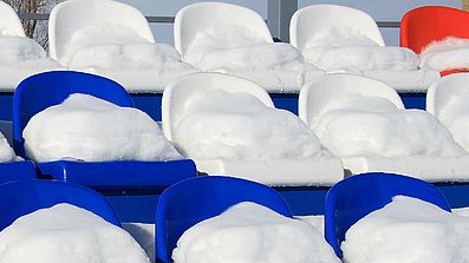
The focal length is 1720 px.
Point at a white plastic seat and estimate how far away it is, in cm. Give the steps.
Pixel: (241, 166)
Endpoints: (165, 89), (329, 185)
Span in the image = √((329 − 165)² + (185 − 89)²) = 190 px
True span ≈ 48.4 cm
Depth = focal length × true span ÷ span in the image = 1720 × 48.4 ÷ 190 = 438.1 cm
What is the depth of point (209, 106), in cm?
451.0
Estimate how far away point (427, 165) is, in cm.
457.0
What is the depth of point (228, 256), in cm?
363.2
